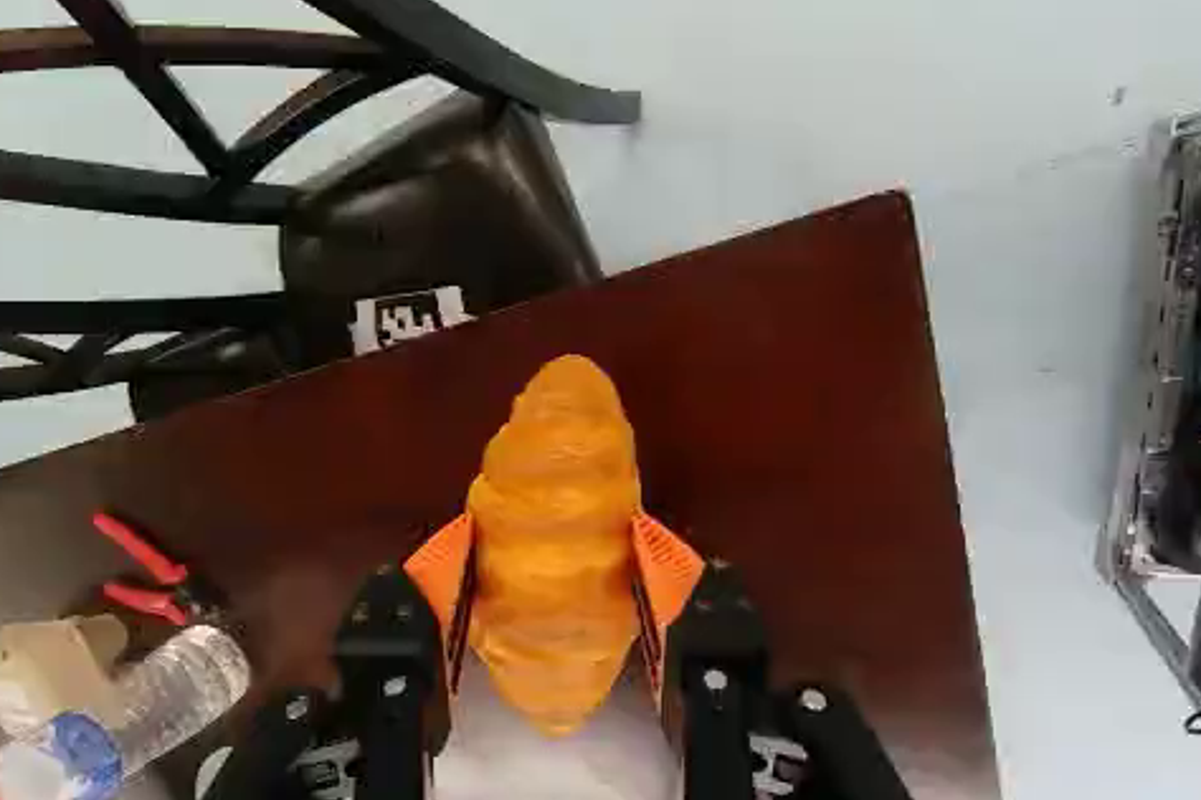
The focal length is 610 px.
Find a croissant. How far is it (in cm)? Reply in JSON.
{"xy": [558, 479], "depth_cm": 17.3}
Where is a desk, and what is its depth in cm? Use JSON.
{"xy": [809, 396], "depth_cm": 21.1}
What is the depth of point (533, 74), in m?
0.58
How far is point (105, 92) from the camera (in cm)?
128.4
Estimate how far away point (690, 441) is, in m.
0.23
